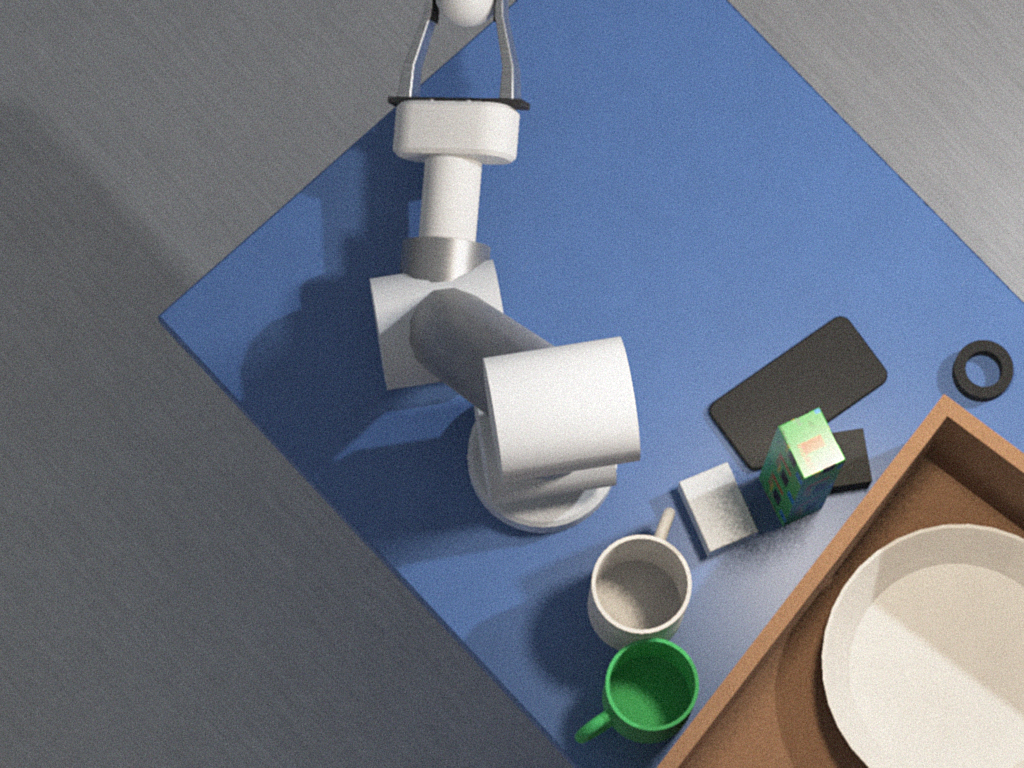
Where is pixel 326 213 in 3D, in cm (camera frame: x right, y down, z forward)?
(-16.2, -14.9, 344.0)

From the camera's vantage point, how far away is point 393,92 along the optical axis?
13.852 ft

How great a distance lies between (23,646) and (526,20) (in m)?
1.00

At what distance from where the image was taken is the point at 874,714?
10.968 ft

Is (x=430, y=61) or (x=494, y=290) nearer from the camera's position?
(x=494, y=290)

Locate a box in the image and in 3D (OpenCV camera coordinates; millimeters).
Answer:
[717, 509], at (176, 107, 3358)

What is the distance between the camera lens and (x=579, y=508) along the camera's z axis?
3.35m

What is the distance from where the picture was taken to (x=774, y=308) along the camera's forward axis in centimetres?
342.7

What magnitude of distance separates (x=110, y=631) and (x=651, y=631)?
39.19 inches

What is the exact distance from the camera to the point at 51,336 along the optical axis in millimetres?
4158

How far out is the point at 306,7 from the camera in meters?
4.24

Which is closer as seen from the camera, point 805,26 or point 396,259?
point 396,259

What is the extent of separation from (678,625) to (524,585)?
0.14 metres

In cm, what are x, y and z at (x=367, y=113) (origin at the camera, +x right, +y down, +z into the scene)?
(-15.5, -29.0, 421.7)

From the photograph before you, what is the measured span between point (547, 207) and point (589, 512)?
280mm

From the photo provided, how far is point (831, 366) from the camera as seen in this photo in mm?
3408

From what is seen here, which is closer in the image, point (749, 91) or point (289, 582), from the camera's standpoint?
point (749, 91)

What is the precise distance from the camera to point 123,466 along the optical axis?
412.9 centimetres
